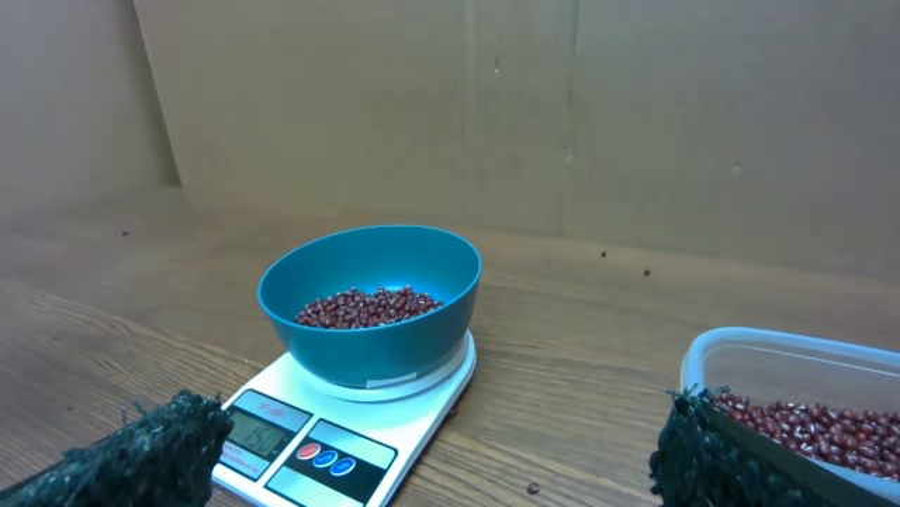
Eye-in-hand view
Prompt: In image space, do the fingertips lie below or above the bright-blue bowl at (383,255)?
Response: below

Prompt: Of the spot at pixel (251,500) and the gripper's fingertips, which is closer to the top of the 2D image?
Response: the gripper's fingertips

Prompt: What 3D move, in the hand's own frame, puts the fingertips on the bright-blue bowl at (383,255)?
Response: left 6.1 cm, then down 11.0 cm, then forward 31.6 cm

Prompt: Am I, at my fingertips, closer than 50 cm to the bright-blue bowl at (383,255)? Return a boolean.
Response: true

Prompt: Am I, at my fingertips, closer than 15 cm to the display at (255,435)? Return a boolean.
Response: false

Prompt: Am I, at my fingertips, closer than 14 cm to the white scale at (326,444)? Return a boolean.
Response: false

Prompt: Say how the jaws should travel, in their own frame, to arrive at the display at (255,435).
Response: left 13.4 cm, then down 17.7 cm, then forward 16.2 cm

